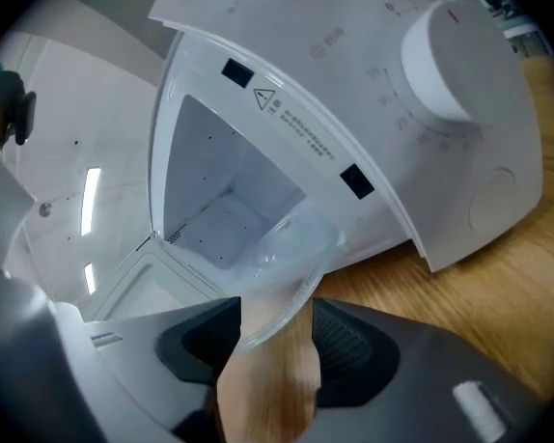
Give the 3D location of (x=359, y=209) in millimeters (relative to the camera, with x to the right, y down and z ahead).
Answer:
(56, -8, 92)

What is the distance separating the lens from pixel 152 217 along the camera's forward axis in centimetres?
21.3

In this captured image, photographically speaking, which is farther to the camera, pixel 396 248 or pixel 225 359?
pixel 396 248

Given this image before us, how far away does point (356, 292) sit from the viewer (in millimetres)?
117

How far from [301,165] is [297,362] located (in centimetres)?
16.8

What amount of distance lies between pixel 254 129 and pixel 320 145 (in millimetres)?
43

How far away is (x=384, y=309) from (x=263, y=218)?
15.85 inches

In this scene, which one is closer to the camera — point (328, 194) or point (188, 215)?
point (328, 194)

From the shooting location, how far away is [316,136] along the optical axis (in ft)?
0.250

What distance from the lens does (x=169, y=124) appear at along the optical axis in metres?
0.100

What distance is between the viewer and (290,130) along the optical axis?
79mm

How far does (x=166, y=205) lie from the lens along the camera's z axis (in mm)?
183

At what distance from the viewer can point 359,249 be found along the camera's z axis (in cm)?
11.2

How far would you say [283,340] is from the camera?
139 millimetres

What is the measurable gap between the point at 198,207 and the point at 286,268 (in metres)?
0.261

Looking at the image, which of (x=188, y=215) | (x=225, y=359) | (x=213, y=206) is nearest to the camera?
(x=225, y=359)

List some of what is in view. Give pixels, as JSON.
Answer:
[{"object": "clear glass turntable plate", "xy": [291, 264]}]

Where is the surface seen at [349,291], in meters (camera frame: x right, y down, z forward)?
(0.070, 0.067, 0.123)
